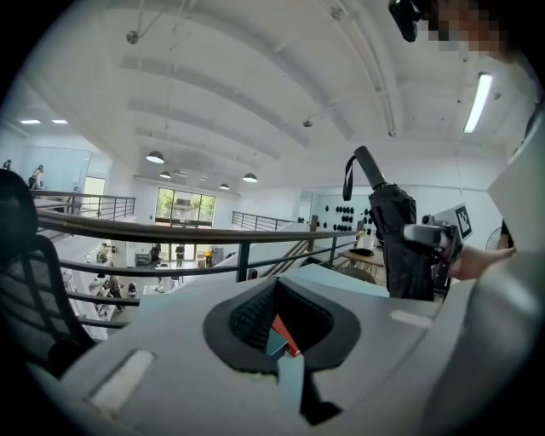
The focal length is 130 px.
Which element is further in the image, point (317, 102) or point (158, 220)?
point (158, 220)

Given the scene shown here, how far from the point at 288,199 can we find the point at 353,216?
272.5 centimetres

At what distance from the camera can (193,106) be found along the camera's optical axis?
2.46m

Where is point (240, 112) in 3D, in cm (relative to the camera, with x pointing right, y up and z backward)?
(-90.3, 277.3, -288.7)

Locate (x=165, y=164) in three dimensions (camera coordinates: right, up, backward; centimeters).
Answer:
(-509.2, 236.6, -476.4)

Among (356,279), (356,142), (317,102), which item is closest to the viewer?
(356,279)

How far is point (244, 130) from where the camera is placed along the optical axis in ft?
12.18

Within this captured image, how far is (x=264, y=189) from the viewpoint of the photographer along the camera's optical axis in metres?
5.88

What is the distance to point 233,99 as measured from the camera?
234.3 cm

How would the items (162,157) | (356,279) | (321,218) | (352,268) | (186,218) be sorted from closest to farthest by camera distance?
1. (356,279)
2. (352,268)
3. (162,157)
4. (321,218)
5. (186,218)

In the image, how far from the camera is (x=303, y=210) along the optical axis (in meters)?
5.61

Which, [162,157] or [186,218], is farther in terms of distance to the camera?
[186,218]

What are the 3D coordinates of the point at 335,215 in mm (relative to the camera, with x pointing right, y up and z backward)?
(2591, -3, -5144)

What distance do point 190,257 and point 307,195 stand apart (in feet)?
24.14

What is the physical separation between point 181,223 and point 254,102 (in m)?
6.65

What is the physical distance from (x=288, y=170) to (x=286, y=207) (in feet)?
4.85

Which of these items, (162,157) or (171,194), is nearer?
(162,157)

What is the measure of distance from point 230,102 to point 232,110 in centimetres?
28.8

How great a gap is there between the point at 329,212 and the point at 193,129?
6.04 m

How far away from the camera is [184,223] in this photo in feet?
20.40

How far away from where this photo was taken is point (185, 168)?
208.79 inches

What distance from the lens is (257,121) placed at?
3218mm

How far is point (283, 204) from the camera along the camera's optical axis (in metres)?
5.07
